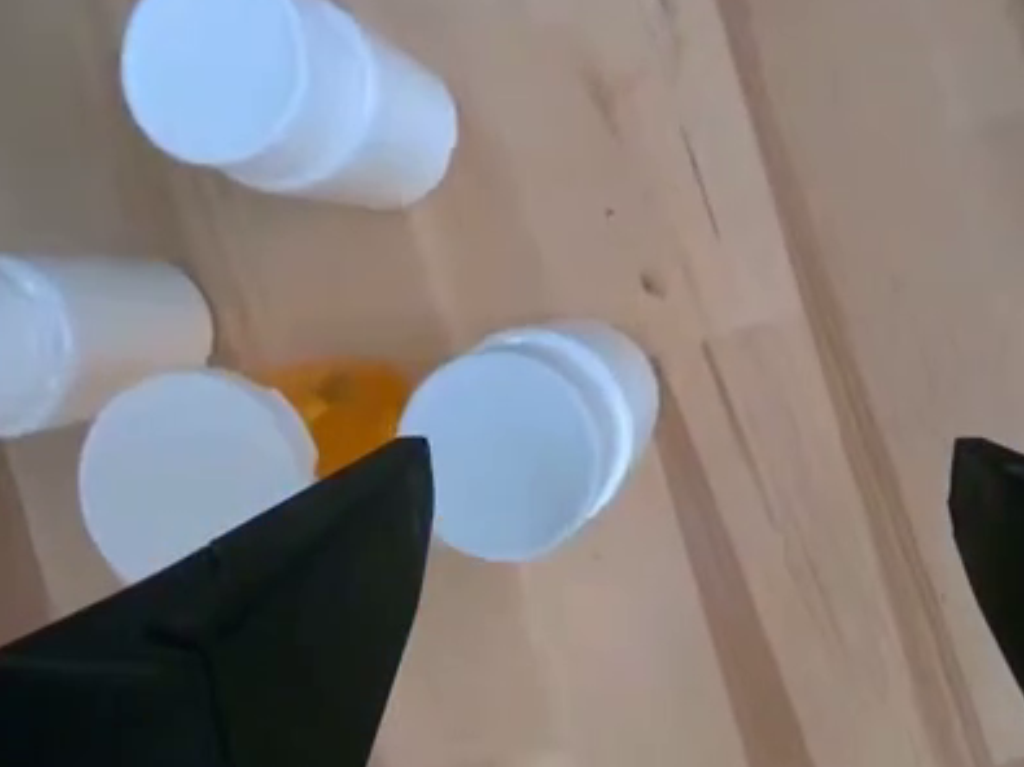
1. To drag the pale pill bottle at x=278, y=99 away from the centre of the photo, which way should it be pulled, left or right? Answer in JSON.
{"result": "left"}
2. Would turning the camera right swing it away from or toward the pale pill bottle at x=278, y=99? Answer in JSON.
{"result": "away from"}
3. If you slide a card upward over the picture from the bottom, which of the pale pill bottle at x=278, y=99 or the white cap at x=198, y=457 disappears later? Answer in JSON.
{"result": "the pale pill bottle"}
